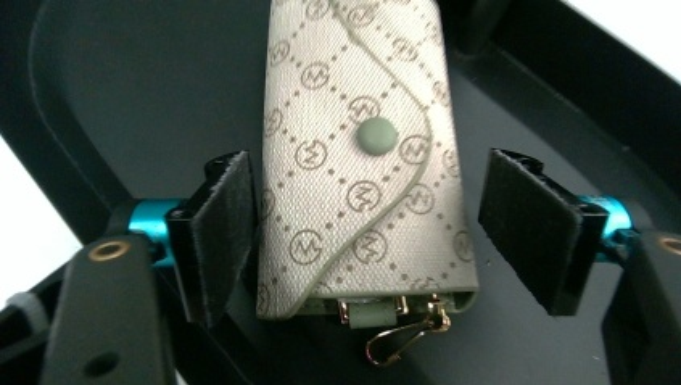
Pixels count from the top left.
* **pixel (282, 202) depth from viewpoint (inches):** 3.6
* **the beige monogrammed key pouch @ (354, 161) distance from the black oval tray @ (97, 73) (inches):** 4.5
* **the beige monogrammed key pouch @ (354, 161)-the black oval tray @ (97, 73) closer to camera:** beige monogrammed key pouch
